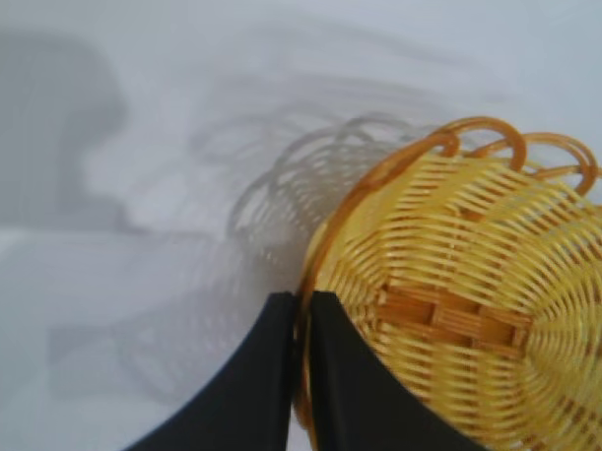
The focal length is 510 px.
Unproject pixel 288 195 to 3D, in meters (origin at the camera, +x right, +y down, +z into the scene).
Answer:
(-0.005, -0.011, 0.193)

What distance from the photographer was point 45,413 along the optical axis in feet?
0.540

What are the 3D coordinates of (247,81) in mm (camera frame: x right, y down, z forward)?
(-19, -52, 183)

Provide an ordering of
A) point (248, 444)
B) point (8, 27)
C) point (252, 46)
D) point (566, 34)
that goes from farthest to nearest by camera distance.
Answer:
point (566, 34)
point (252, 46)
point (8, 27)
point (248, 444)

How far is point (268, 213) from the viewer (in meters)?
0.190

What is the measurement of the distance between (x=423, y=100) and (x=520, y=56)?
0.057 metres

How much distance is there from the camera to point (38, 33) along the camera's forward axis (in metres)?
0.158

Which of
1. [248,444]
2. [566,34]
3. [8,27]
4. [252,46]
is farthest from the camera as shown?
[566,34]

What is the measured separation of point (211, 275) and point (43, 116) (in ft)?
0.244

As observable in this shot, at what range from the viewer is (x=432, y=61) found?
211 millimetres

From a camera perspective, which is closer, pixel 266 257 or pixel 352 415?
pixel 352 415

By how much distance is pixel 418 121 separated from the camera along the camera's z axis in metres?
0.211

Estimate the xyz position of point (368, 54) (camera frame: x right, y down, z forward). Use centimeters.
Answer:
(2.7, -6.8, 20.0)

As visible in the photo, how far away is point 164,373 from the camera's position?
0.178m

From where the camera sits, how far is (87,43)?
16.3 cm

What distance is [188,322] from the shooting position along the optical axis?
18.0 centimetres

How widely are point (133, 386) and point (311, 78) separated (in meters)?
0.127

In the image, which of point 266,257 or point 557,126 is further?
point 557,126

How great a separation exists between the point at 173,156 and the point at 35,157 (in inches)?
1.65

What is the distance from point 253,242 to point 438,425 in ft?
0.409

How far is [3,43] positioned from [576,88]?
0.781 ft

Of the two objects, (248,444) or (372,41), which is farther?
(372,41)

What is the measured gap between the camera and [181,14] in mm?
173
